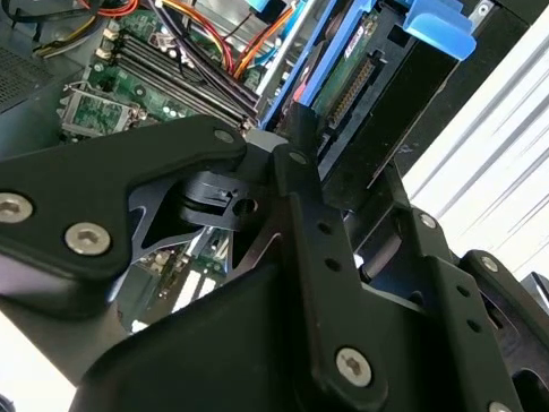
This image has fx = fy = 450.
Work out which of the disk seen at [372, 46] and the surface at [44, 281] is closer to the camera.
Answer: The surface at [44, 281]
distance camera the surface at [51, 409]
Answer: 6.5 centimeters
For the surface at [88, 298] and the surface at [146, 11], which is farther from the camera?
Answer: The surface at [146, 11]
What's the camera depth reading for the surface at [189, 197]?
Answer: 10.7 centimeters
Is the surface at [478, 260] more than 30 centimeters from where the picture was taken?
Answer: No
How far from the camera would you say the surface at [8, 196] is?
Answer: 7.0 centimeters
